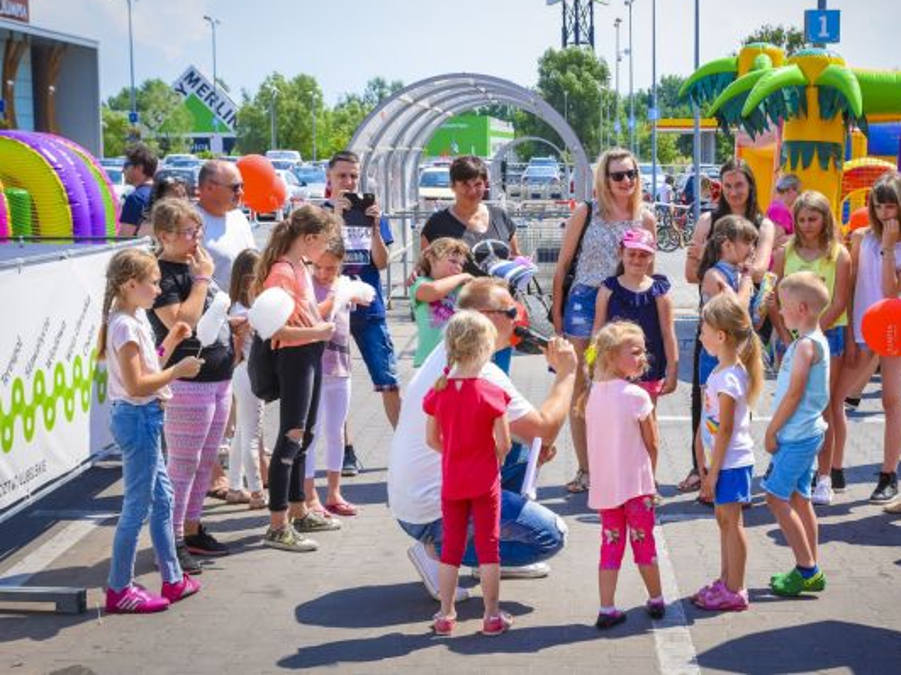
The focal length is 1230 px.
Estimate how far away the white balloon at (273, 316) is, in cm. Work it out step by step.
Opposite edges: (252, 328), (289, 294)
True span ~ 24.7 cm
Span in the image = sqrt((289 - 252)**2 + (328 - 294)**2) = 50 px
Depth = focal length * true span / span in the image = 1230 * 24.7 / 50 = 607.6 cm
